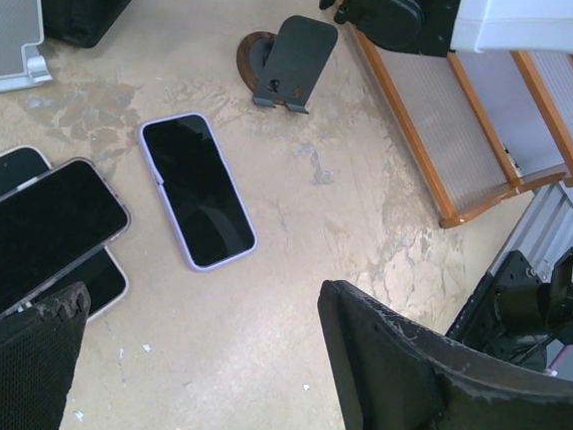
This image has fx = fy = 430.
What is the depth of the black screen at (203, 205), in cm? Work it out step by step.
True span ≈ 15.2 cm
Edges: (168, 117), (227, 262)
Span in pixels = √((227 − 168)² + (262 − 117)²) = 157 px
Depth = focal length × true span ÷ span in pixels = 430 × 15.2 ÷ 157 = 41.6 cm
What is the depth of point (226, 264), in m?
0.420
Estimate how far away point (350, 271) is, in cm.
48.6
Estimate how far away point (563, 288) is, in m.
0.463
